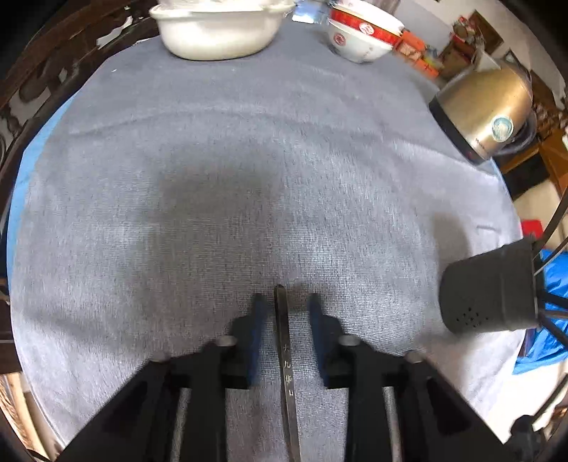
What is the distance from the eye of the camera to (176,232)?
5.10 inches

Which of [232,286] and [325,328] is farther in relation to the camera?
[232,286]

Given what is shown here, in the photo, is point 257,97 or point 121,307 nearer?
point 121,307

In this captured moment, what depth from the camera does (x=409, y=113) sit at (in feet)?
0.791

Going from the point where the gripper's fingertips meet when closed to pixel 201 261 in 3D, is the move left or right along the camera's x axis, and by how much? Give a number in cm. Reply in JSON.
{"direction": "left", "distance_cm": 5.1}

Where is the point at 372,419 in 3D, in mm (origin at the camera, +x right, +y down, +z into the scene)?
(24, 48, 41)

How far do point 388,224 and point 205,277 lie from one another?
0.146 metres

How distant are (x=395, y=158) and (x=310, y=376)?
0.704 ft

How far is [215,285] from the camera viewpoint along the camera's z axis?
0.126m

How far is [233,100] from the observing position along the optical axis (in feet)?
0.561

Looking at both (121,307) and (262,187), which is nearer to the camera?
(121,307)

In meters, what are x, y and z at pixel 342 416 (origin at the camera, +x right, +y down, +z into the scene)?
(0.043, 0.125, 0.117)

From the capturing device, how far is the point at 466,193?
0.732ft

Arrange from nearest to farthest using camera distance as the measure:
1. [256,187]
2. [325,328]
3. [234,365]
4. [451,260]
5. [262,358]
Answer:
[234,365] < [325,328] < [262,358] < [256,187] < [451,260]

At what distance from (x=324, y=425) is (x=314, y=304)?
3.88 inches

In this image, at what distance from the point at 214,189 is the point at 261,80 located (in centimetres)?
15.0

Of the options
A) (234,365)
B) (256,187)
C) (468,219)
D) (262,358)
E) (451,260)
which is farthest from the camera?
(468,219)

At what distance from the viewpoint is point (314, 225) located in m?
0.152

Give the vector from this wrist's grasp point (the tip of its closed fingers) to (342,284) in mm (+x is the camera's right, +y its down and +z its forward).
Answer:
(41, -7, 14)

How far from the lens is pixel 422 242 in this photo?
6.79 inches

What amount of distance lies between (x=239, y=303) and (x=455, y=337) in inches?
8.33

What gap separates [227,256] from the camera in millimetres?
133

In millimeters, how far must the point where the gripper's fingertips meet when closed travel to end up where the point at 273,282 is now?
13

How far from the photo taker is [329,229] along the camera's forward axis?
154 millimetres

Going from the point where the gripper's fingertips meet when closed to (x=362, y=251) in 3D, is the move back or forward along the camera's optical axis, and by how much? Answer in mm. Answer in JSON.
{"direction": "forward", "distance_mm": 24}

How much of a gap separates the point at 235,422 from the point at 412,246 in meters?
0.194

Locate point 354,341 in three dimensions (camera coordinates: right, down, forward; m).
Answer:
(0.028, 0.039, 0.078)
